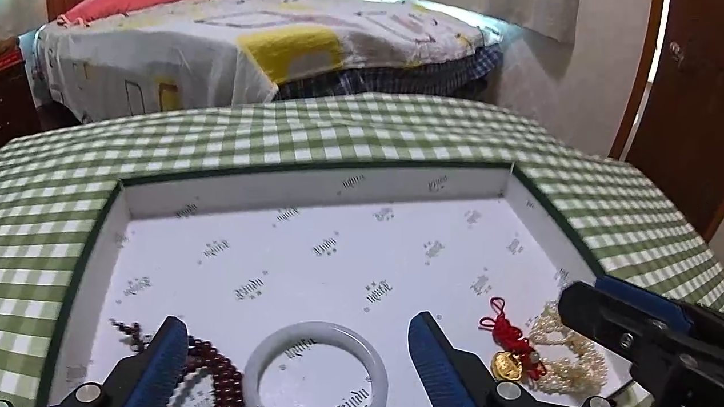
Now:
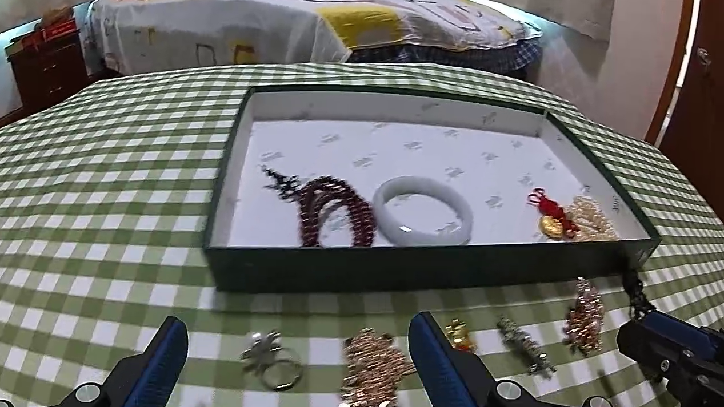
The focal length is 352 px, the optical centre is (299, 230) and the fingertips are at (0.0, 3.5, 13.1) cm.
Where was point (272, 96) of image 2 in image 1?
[146, 190]
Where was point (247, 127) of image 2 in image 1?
[118, 234]
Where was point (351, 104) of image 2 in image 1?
[247, 190]
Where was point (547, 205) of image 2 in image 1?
[505, 332]
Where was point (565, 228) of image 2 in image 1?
[526, 372]
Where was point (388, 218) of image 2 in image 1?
out of view
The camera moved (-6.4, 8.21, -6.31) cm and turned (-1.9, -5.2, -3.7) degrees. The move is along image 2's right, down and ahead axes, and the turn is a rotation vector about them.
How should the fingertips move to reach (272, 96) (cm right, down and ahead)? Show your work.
Same point in image 1: (146, 190)
Lens distortion: too large to triangulate
Depth by eye ≈ 31.4 cm
Right of the camera ≈ -2.6 cm
Down from the camera ≈ -12.6 cm
Offset = (right, down, depth) − fingertips = (-2.6, -12.6, 31.4) − (0.0, 3.5, 13.1) = (-2.6, -16.1, 18.3) cm
If I closed now, would that point be between the fingertips? no
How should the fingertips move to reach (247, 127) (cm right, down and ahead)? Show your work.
Same point in image 1: (118, 234)
Lens distortion: too large to triangulate
Depth by eye ≈ 30.0 cm
Right of the camera ≈ -4.6 cm
Down from the camera ≈ -9.2 cm
Offset = (right, down, depth) − fingertips = (-4.6, -9.2, 30.0) − (0.0, 3.5, 13.1) = (-4.6, -12.7, 16.9) cm
If I closed now, would that point be between the fingertips? no
